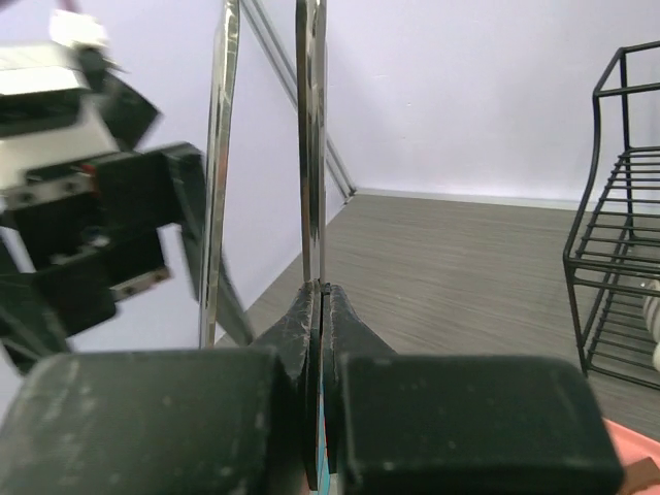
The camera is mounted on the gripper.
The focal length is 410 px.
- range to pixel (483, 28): 516 millimeters
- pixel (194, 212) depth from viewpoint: 240 millimeters
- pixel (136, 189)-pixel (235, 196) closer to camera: Pixel (136, 189)
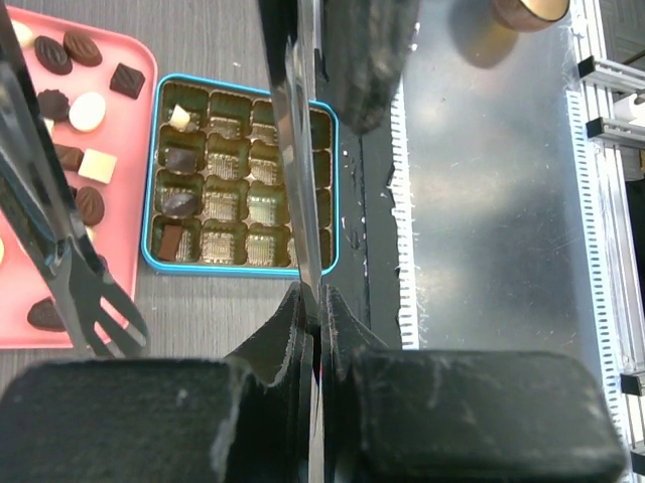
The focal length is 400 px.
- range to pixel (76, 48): 373 millimeters
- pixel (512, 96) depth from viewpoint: 620 millimeters
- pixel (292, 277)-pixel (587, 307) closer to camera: Pixel (292, 277)
